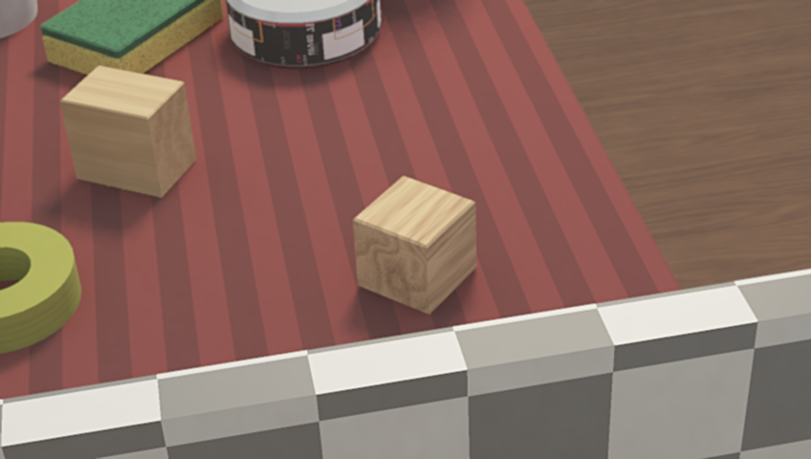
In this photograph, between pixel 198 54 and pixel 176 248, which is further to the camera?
pixel 198 54

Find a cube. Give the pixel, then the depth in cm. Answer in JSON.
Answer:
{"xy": [415, 244], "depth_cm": 61.3}

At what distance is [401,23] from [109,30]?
164 millimetres

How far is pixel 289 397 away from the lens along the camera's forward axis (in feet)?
1.430

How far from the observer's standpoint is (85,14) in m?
0.812

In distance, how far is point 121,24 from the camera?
80.2 centimetres

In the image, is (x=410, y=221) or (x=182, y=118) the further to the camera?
(x=182, y=118)

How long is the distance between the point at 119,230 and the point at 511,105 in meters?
0.213

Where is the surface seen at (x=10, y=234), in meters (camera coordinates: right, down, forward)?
(-0.178, 0.002, 0.661)

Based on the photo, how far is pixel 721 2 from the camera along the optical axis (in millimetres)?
2184

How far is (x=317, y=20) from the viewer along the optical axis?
78.2 cm

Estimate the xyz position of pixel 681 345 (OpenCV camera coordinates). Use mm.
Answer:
(85, 36, 454)

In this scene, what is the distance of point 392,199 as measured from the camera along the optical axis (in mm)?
638

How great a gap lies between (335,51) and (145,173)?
0.472ft

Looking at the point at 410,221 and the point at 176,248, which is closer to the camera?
the point at 410,221

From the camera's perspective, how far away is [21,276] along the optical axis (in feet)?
2.176

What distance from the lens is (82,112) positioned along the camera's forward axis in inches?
27.46
